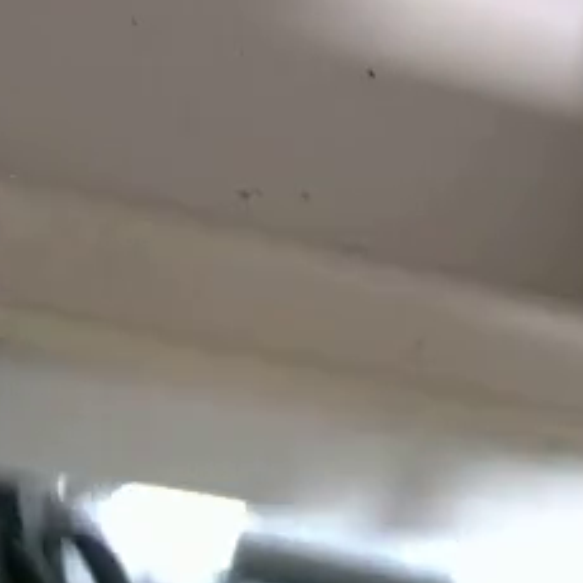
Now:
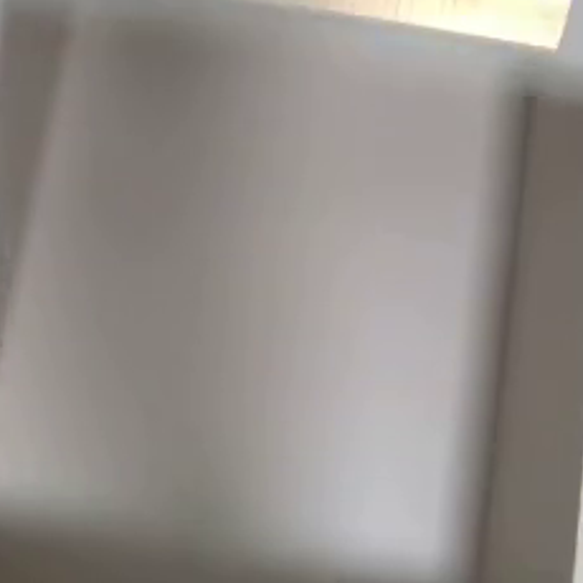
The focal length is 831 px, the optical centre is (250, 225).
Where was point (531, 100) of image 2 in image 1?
out of view
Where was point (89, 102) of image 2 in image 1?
out of view
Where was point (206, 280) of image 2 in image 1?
out of view
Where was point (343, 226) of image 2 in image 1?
out of view
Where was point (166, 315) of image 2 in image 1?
out of view
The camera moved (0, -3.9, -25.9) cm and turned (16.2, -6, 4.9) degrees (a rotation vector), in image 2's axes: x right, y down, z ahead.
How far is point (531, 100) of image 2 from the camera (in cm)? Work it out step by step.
In image 1: out of view, so can't triangulate
Estimated depth ≈ 54.3 cm
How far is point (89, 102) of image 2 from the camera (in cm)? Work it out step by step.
In image 1: out of view, so can't triangulate
Estimated depth ≈ 54.1 cm
